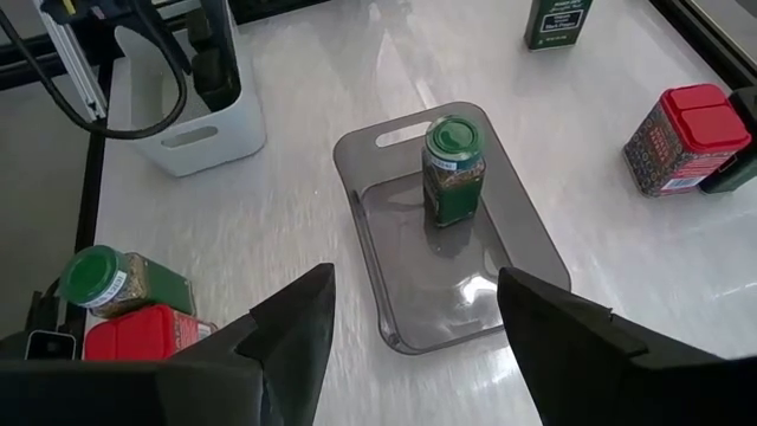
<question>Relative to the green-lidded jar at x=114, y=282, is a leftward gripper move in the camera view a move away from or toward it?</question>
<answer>toward</answer>
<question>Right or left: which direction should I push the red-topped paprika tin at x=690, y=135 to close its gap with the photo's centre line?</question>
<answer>left</answer>
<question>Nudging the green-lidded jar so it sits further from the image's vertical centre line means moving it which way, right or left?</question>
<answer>left</answer>
